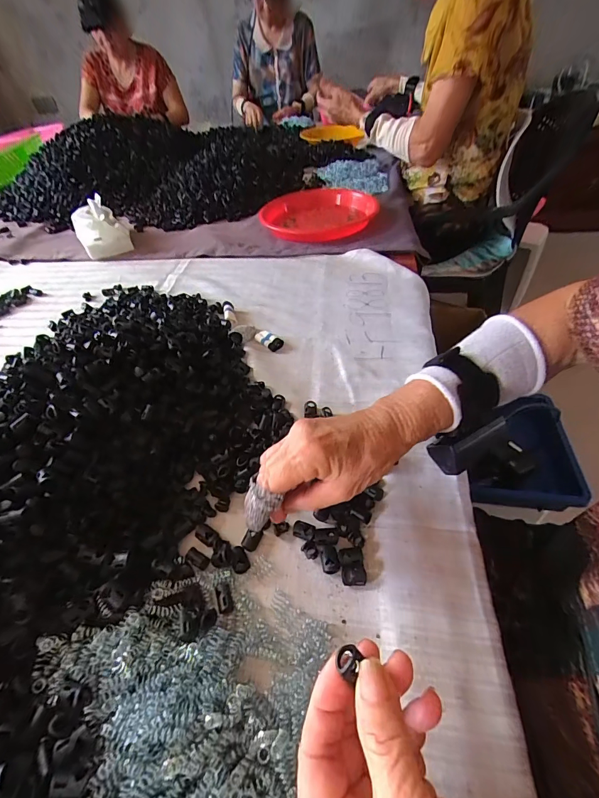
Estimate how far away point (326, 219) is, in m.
0.676
